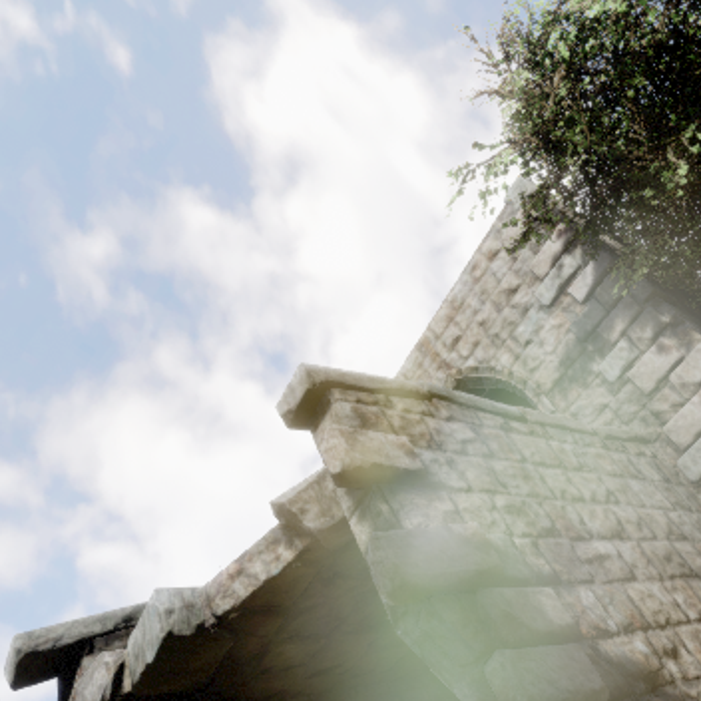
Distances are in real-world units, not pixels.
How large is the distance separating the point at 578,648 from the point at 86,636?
4.35m

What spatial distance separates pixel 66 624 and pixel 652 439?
6601 millimetres

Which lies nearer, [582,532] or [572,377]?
[582,532]

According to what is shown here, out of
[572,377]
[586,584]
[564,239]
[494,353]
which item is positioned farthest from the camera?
[494,353]

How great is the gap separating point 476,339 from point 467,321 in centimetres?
42

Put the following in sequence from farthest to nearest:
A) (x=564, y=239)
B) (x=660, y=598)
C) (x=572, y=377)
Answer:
(x=564, y=239), (x=572, y=377), (x=660, y=598)

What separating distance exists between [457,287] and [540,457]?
5.81 m

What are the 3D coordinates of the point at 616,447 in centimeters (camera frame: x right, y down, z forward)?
(293, 105, 669)

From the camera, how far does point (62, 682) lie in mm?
5442

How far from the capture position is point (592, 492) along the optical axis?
5.44 metres

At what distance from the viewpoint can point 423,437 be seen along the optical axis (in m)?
4.76

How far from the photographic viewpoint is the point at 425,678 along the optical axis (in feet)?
22.6

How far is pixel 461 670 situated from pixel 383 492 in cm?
116

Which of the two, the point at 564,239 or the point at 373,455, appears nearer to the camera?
the point at 373,455

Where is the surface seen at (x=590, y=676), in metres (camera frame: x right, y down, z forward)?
(1.34, 1.81, 3.22)

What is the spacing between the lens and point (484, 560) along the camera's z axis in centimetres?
356

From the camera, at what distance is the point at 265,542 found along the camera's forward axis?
471 cm

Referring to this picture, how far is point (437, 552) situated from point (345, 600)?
1.94 metres

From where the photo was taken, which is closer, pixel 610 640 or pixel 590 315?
pixel 610 640

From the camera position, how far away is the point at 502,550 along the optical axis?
153 inches

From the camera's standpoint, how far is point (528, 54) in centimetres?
815

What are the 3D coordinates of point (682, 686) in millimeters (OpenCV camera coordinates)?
(2178, 2185, 3712)

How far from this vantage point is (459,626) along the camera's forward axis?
3.26 meters
